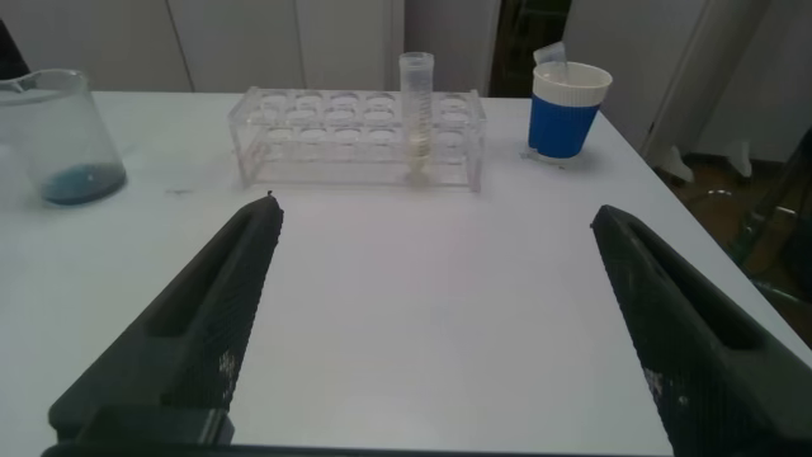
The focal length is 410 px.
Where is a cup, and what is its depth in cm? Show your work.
Position in the image: (571, 84)
Opposite edges: (565, 160), (574, 62)
Span in the image = √((574 − 565)² + (160 − 62)²) = 98 px
True span ≈ 10.4 cm
Distance = focal length × true span ÷ span in the image = 410 × 10.4 ÷ 98 = 43.5 cm
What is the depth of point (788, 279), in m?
1.273
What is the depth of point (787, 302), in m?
1.169
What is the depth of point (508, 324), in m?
0.289
